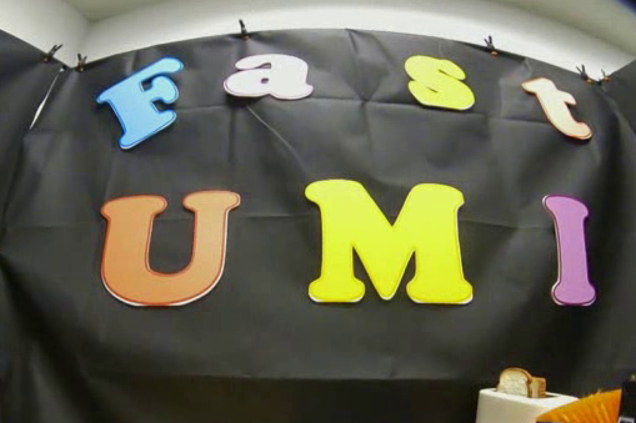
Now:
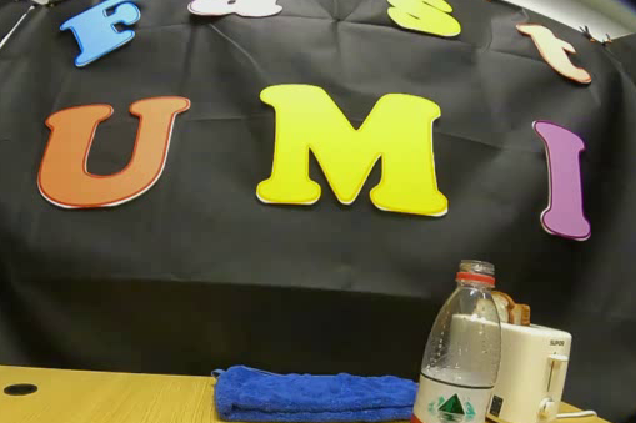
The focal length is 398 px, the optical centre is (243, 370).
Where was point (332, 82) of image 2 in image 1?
[368, 175]
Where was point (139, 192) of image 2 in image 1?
[203, 292]
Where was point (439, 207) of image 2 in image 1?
[465, 295]
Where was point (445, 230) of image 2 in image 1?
[472, 315]
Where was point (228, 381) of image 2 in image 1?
out of view
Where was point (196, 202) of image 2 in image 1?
[256, 302]
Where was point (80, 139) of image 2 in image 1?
[138, 233]
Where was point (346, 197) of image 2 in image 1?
[387, 293]
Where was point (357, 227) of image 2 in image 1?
[398, 320]
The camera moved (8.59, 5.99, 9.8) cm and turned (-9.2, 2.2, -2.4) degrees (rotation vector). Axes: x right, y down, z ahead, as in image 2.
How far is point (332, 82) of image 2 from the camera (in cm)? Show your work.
Match in image 1: (368, 175)
Lens distortion: too large to triangulate
Depth by eye ~ 55.8 cm
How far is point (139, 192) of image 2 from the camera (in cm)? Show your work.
Match in image 1: (203, 292)
Lens distortion: too large to triangulate
Depth by eye ~ 62.7 cm
